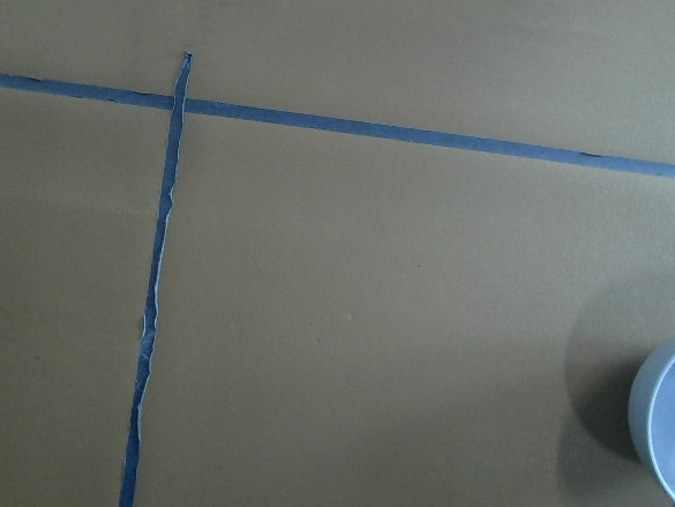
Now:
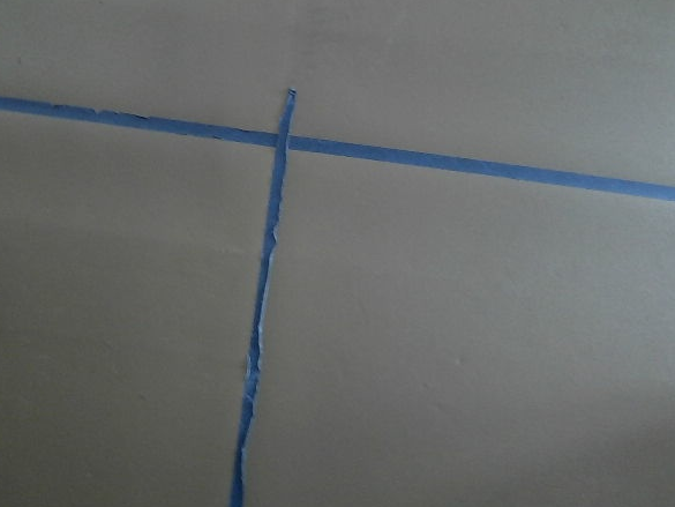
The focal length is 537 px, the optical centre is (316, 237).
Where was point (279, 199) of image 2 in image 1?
[175, 161]
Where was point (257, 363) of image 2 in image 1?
[154, 322]
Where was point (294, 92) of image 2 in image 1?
[190, 56]
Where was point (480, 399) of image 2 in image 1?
[372, 353]
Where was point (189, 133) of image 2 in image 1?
[84, 95]
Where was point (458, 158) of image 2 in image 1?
[351, 121]
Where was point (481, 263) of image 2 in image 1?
[373, 223]
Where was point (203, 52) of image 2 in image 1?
[98, 15]
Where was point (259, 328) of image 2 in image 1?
[155, 288]
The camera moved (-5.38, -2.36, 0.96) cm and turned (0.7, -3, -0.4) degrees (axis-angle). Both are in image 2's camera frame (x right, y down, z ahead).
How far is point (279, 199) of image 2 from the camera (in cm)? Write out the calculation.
Same point in image 1: (175, 161)
Lens distortion: small
Without the rotation = (175, 161) rotated by (-0.7, 3, 0.4) degrees = (205, 168)
Parallax in x = 205 - 279 = -74 px
Pixels from centre = 205 - 316 = -111 px
Depth = (focal length * move right - pixels from centre * move ahead) / parallax = (537 * (-5.38) - (-111) * 0.96) / (-74) = (-2889.06 - (-106.56)) / (-74) = -2782.5 / (-74) = 37.6 cm
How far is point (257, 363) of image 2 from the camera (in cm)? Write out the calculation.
Same point in image 1: (154, 322)
Lens distortion: small
Without the rotation = (154, 322) rotated by (-0.7, 3, 0.4) degrees = (183, 326)
Parallax in x = 183 - 257 = -74 px
Pixels from centre = 183 - 316 = -133 px
Depth = (focal length * move right - pixels from centre * move ahead) / parallax = (537 * (-5.38) - (-133) * 0.96) / (-74) = (-2889.06 - (-127.68)) / (-74) = -2761.38 / (-74) = 37.3 cm
